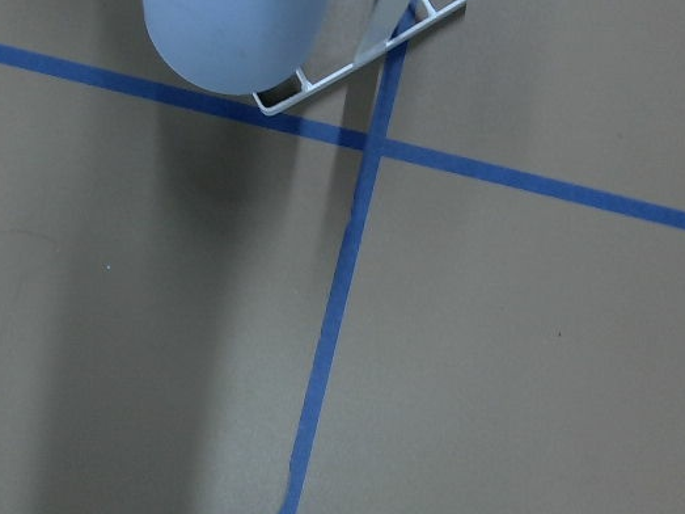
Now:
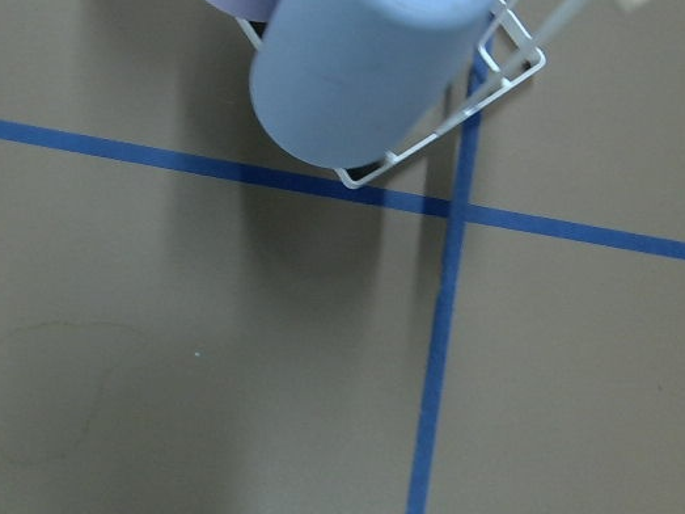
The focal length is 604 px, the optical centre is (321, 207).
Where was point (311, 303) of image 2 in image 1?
[220, 226]
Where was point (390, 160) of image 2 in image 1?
[305, 89]
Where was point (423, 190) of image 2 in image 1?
[340, 121]
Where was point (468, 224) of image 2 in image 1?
[383, 159]
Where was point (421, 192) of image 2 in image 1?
[337, 122]
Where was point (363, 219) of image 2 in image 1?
[278, 147]
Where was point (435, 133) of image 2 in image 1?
[353, 63]
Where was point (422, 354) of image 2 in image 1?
[325, 282]
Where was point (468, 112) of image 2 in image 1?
[389, 42]
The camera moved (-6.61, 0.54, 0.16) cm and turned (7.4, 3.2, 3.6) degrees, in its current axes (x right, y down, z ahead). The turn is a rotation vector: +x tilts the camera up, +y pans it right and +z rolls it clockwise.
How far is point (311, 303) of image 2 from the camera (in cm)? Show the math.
Match in image 1: (220, 226)
Lens distortion: small
Corrected for the turn = (220, 226) rotated by (-7.4, -3.2, -3.6) degrees = (187, 313)
Disparity in x = 187 − 311 = -124 px
Pixels from centre = 187 − 321 = -134 px
Depth = (focal length × move right − pixels from centre × move ahead) / disparity = (604 × (-6.61) − (-134) × 0.16) / (-124) = (-3992.44 − (-21.44)) / (-124) = -3971 / (-124) = 32.0 cm
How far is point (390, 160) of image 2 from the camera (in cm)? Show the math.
Match in image 1: (305, 89)
Lens distortion: small
Corrected for the turn = (305, 89) rotated by (-7.4, -3.2, -3.6) degrees = (267, 170)
Disparity in x = 267 − 390 = -123 px
Pixels from centre = 267 − 321 = -54 px
Depth = (focal length × move right − pixels from centre × move ahead) / disparity = (604 × (-6.61) − (-54) × 0.16) / (-123) = (-3992.44 − (-8.64)) / (-123) = -3983.8 / (-123) = 32.4 cm
